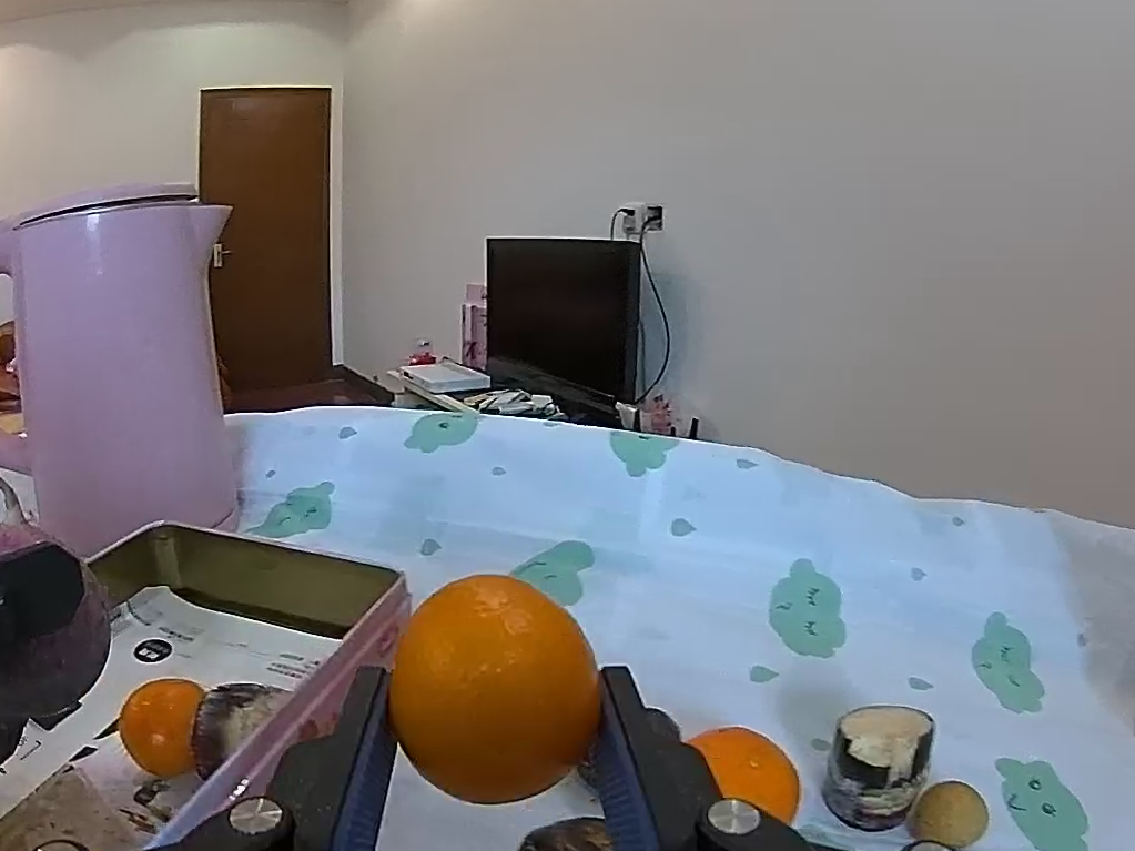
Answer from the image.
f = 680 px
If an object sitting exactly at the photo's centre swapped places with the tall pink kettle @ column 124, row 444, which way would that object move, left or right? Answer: Left
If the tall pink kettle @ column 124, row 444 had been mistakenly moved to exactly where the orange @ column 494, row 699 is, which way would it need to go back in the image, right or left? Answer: Left
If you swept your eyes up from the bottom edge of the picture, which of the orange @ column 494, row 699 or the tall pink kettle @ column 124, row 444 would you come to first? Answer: The orange
